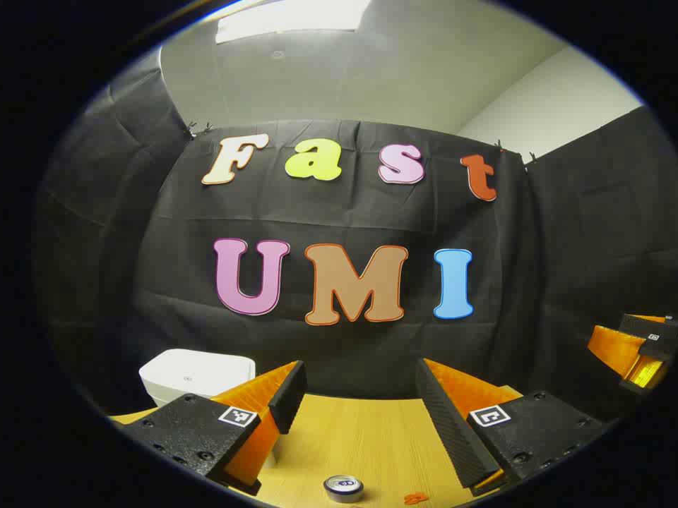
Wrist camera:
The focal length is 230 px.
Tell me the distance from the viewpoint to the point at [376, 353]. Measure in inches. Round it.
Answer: approx. 27 inches
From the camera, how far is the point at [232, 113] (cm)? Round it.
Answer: approx. 161 centimetres
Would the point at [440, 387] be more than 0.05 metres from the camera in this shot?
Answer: yes
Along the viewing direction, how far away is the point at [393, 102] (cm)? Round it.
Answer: approx. 152 centimetres
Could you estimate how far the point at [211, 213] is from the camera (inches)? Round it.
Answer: approx. 30 inches
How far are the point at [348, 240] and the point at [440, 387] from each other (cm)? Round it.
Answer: approx. 66 centimetres
